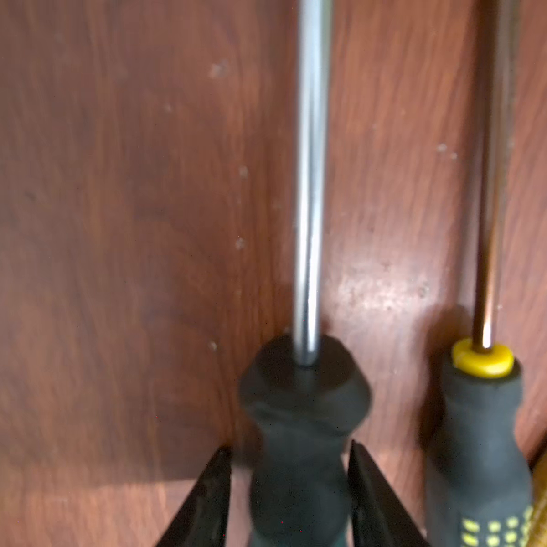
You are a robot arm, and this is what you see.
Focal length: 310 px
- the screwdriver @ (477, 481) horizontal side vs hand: right
